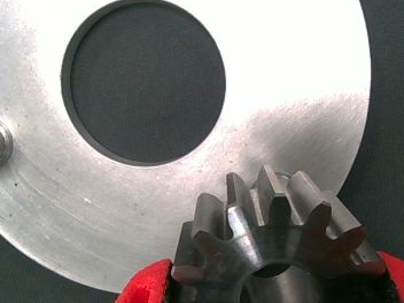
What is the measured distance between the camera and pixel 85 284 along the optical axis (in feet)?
0.491

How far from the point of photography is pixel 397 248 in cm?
14.1

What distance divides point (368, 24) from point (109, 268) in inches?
4.48

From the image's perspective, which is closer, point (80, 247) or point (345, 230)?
point (345, 230)

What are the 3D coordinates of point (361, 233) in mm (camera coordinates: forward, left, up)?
(79, -29, -15)

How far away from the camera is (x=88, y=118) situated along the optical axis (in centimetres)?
14.9

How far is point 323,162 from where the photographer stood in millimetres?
136

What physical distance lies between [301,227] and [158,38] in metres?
0.086

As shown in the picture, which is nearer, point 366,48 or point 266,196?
point 266,196

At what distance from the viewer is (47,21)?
140 millimetres

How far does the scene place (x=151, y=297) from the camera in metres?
0.078

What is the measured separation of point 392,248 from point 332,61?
2.53 inches

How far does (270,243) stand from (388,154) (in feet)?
0.252

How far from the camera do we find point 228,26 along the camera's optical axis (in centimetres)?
13.5

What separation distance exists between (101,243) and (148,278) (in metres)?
0.069

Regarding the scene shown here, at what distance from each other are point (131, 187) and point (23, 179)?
0.035m

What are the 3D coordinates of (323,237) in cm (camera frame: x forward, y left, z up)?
(7.9, -2.2, -1.6)

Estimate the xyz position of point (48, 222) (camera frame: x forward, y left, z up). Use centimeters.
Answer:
(14.8, 5.0, -2.3)

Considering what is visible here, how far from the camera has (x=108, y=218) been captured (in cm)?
14.6

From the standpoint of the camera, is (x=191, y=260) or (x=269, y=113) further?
(x=269, y=113)

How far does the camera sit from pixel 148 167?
143mm
